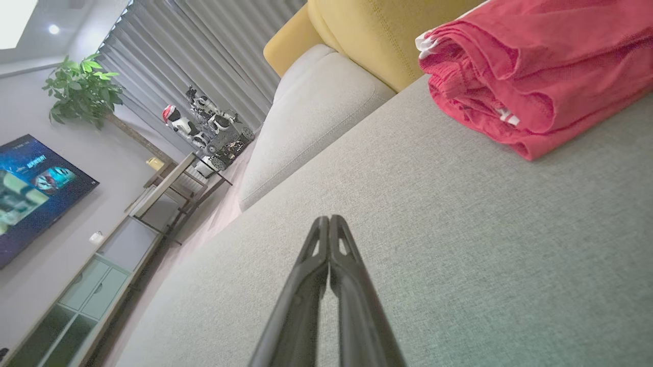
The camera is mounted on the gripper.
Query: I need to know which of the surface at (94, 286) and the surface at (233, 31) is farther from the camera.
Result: the surface at (233, 31)
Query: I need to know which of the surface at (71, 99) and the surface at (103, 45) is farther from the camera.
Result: the surface at (103, 45)
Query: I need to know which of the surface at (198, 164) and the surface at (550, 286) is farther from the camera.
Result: the surface at (198, 164)
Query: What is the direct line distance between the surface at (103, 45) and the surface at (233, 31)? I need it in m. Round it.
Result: 1.7 meters
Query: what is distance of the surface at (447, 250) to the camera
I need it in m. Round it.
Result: 0.2 meters
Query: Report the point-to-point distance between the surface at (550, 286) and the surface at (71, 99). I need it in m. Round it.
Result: 4.1 meters
